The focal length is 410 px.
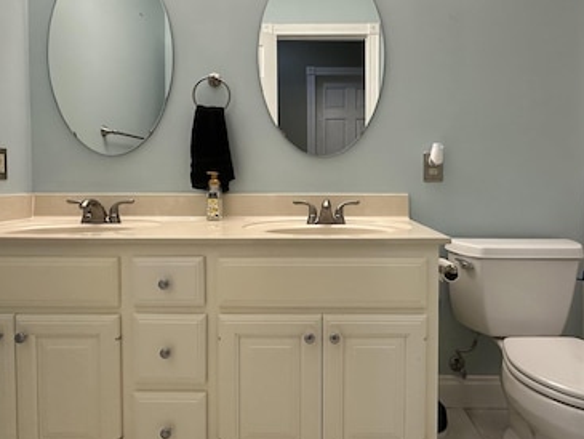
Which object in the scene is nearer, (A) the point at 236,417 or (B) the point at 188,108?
(A) the point at 236,417

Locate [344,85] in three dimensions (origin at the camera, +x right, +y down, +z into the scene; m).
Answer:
(0.21, -0.53, 1.58)

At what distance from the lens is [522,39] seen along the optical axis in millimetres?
1531

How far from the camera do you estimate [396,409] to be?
1.17m

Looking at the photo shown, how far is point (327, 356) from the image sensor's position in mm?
1167

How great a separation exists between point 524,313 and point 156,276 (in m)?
1.23

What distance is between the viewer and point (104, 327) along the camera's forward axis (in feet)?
3.95

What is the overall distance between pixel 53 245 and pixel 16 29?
99 cm

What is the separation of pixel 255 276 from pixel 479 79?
118 centimetres

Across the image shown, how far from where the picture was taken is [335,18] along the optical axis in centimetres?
156

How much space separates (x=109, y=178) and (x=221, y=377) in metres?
0.95

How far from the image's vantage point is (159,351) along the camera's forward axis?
1.20 m

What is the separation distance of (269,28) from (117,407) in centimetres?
138

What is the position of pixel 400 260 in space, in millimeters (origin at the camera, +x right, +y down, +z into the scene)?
(305, 108, 1131)

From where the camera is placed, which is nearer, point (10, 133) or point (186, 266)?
point (186, 266)

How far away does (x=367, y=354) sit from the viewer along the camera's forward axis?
116 centimetres

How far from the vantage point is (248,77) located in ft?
5.32

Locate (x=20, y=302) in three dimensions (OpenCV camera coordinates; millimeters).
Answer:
(-747, 221, 1212)

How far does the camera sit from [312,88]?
1603mm

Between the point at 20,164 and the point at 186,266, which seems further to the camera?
the point at 20,164

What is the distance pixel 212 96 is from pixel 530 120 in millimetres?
1280
